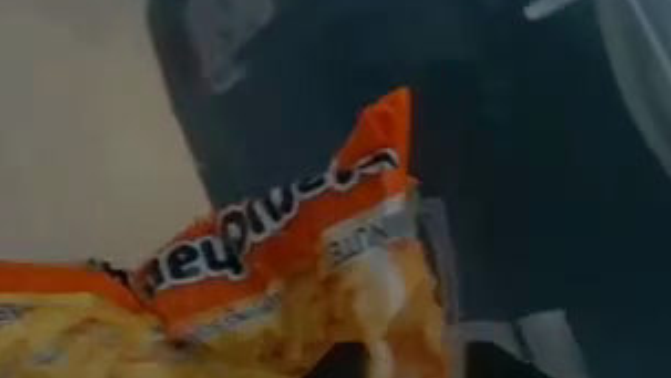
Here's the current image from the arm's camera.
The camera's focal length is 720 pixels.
(1) Depth reading at the point at (399,354) (centimetres)? Use a full sentence.
Solution: The depth of the point at (399,354) is 10.0 cm.
(2) Which sits closer to the camera, the point at (178,200) or the point at (204,253), in this frame? Use a full sentence.
Solution: Looking at the point at (178,200) and the point at (204,253), the camera sits closer to the point at (204,253).
(3) please estimate depth for the point at (375,317)
(Unit: centimetres) Use a full sentence.
Solution: From the lens, the point at (375,317) is about 10.1 cm away.
(4) Tell me the distance from the viewpoint to the point at (156,204). (Unit: centimetres) Use a full sentence.
Solution: In camera coordinates, the point at (156,204) has a depth of 22.6 cm.
(5) Could you work out the distance between the point at (399,354) and the point at (114,244) (centimetres)? Use a full sentence.
Solution: Between the point at (399,354) and the point at (114,244), the distance is 13.1 cm.
